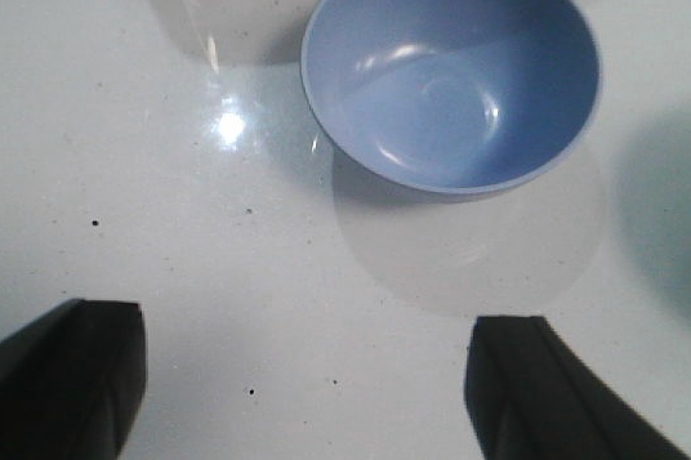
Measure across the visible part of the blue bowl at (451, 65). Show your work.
Actual size: about 13.1 cm
Edges: (302, 49), (597, 89)
Size in pixels = sqrt((597 - 302)^2 + (89 - 49)^2) = 298 px
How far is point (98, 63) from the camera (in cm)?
35.6
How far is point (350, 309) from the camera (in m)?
0.298
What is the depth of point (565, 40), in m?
0.297
